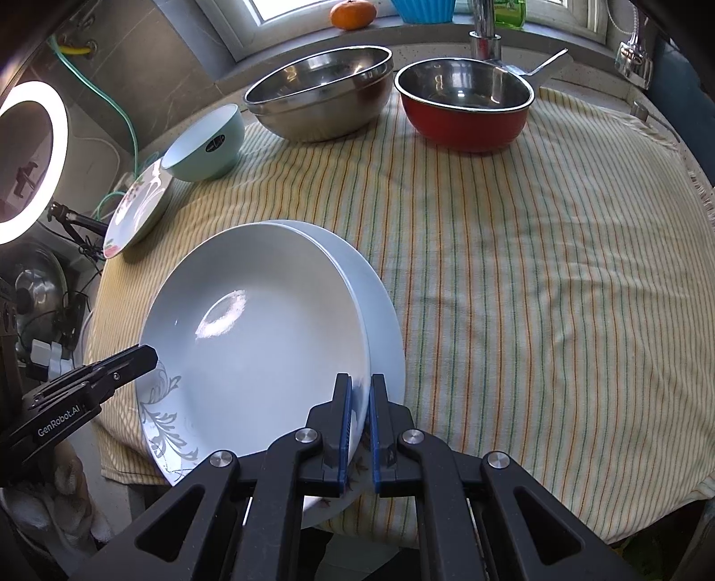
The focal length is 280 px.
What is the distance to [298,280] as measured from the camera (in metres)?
0.157

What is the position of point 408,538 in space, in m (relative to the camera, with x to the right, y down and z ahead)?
(0.030, 0.139, 0.124)

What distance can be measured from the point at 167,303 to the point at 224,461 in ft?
0.526

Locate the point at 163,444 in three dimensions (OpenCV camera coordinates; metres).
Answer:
(-0.135, 0.092, 0.139)

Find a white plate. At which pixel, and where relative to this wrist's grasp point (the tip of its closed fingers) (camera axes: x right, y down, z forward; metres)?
[259,340], offset (-0.063, -0.018, 0.035)

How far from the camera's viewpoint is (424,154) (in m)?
0.198

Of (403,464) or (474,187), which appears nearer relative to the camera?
(403,464)

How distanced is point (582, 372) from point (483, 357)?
0.069 m

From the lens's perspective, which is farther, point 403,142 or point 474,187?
point 403,142

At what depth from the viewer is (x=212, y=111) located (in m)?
0.383

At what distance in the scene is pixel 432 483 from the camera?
5.7 cm

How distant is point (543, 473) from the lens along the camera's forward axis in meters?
0.114

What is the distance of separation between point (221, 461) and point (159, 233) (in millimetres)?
326

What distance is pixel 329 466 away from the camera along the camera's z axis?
6.8cm

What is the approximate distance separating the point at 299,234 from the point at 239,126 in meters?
0.200

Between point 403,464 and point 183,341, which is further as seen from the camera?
point 183,341

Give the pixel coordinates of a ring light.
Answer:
(27, 161)

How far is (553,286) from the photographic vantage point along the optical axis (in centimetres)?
14.4

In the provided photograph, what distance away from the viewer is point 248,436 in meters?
0.149
